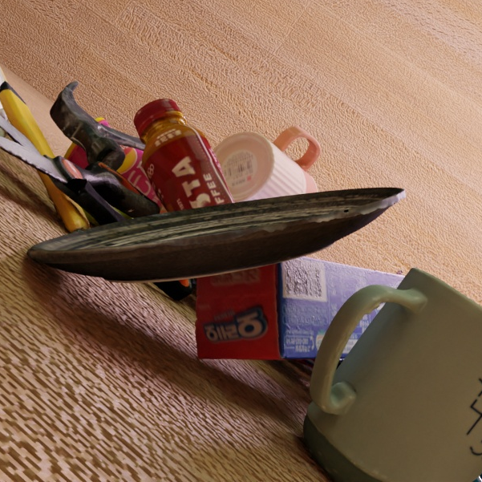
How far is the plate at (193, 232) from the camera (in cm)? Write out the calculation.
Edges: (28, 251), (405, 194)
Real size ~ 18.3 cm
Size in pixels = sqrt((405 - 28)**2 + (251 - 194)**2) = 381 px
Focal length ~ 740 px
Depth = focal length * real size / size in pixels = 740 * 18.3 / 381 = 35.5 cm
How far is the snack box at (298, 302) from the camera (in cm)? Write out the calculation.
Edges: (196, 286), (402, 279)
Real size ~ 12.7 cm
Size in pixels = sqrt((402 - 196)**2 + (286 - 279)**2) = 206 px
Depth = focal length * real size / size in pixels = 740 * 12.7 / 206 = 45.6 cm
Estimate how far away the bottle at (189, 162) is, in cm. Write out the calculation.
Edges: (151, 101), (204, 207)
Real size ~ 9.4 cm
Size in pixels = sqrt((204 - 151)**2 + (207 - 101)**2) = 119 px
Depth = focal length * real size / size in pixels = 740 * 9.4 / 119 = 58.5 cm
